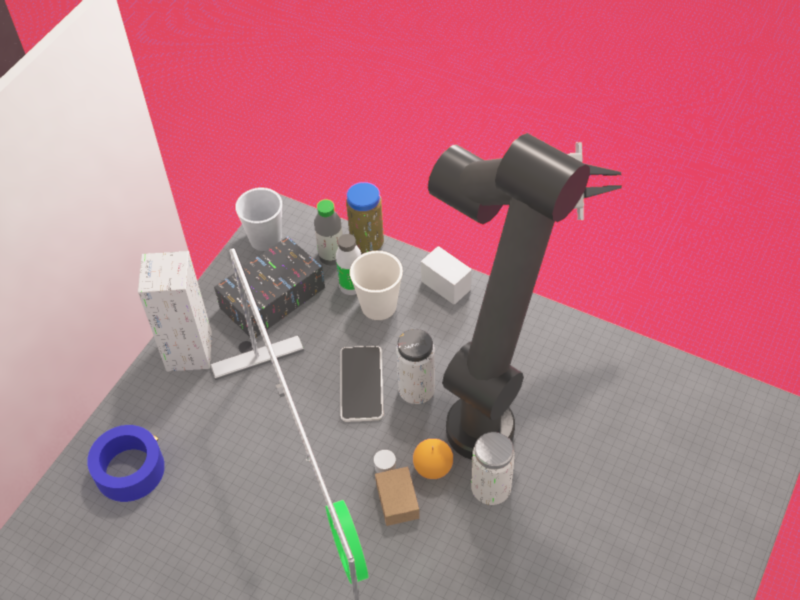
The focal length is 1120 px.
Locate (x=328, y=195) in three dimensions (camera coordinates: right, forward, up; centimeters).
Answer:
(-19.9, 310.9, 29.0)

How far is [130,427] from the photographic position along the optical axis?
5.916 feet

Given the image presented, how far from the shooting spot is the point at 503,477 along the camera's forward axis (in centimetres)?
168.2

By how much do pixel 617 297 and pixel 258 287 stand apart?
122.5 centimetres

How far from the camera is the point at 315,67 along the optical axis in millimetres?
3424

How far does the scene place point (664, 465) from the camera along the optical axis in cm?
178.7

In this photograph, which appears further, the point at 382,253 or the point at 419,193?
the point at 419,193

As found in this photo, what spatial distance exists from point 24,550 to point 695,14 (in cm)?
266.9

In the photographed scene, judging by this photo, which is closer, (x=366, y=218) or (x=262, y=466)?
(x=262, y=466)

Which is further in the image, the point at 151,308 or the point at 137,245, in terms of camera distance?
the point at 137,245

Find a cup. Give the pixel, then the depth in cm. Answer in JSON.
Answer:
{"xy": [258, 211], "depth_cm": 207.6}

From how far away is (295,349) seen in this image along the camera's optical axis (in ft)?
6.326

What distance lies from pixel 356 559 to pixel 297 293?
62.5 cm

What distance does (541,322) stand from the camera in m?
1.961

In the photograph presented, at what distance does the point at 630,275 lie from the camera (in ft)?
9.549

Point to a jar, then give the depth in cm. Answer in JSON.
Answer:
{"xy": [416, 366], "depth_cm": 177.1}

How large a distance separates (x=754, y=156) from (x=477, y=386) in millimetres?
1806

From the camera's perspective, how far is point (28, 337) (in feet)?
6.914

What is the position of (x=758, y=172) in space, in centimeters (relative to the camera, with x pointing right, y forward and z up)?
(99.7, 311.2, 35.5)
